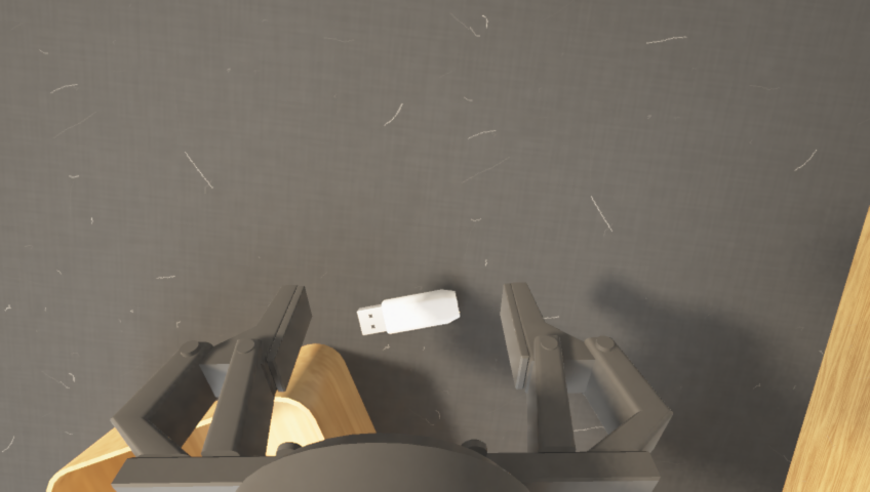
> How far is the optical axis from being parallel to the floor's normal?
10 degrees
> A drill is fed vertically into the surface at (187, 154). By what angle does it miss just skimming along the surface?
90 degrees
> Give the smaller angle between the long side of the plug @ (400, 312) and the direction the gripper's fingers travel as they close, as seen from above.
11 degrees
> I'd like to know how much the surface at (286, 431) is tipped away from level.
0 degrees
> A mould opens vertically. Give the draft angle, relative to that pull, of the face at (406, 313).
90 degrees
